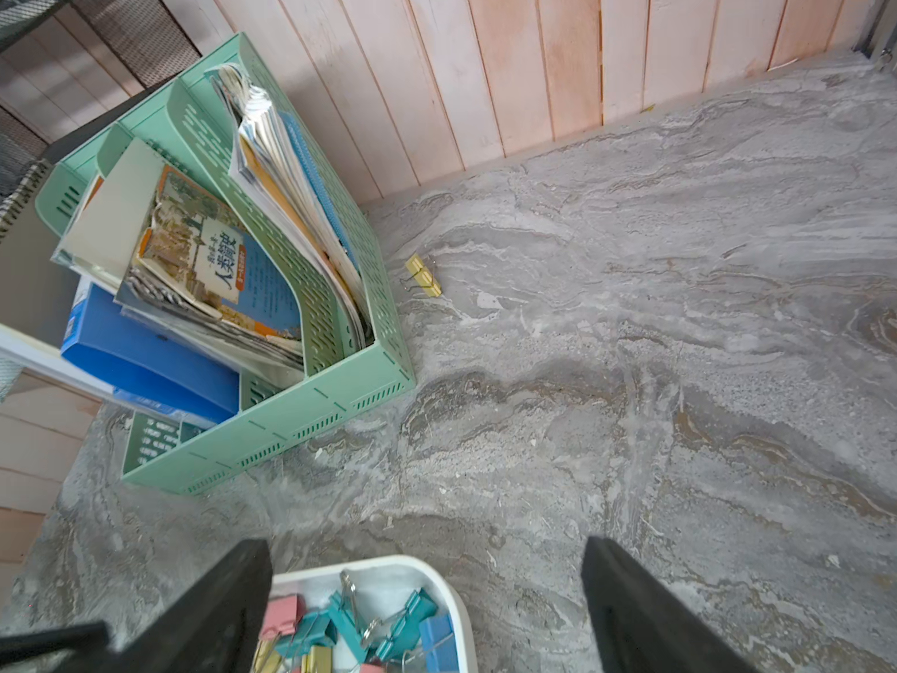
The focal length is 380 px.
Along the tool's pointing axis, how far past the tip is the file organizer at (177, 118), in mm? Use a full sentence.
The gripper's remaining advance to be level with the file organizer at (177, 118) is 332 millimetres.

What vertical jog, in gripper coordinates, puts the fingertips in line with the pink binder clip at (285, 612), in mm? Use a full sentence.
The gripper's vertical error to the pink binder clip at (285, 612), expressed in its own frame, is 267 millimetres down.

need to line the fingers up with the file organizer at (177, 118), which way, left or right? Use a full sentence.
To line up with the file organizer at (177, 118), the gripper must shift left.

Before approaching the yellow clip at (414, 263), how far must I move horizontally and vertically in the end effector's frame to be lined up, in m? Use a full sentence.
The alignment correction needed for the yellow clip at (414, 263) in the end effector's frame is 0.021 metres to the left and 0.041 metres down.

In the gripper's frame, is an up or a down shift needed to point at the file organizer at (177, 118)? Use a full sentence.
To aim directly at the file organizer at (177, 118), the end effector must shift, in its own frame, up.

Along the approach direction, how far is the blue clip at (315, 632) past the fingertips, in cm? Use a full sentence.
Ignoring sideways offset, the blue clip at (315, 632) is ahead of the fingertips along the tool axis by 12.6 centimetres.

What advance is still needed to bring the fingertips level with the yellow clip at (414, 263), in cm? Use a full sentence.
The approach depth from the fingertips to the yellow clip at (414, 263) is about 38.1 centimetres.

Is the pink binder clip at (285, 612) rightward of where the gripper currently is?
no

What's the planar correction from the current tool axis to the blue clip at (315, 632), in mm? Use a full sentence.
In the tool frame, pointing the fingers straight at the blue clip at (315, 632) calls for a shift of 98 millimetres to the left and 267 millimetres down.

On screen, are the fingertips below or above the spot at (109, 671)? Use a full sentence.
In the photo, the fingertips are above the spot at (109, 671).

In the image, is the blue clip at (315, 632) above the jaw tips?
No.

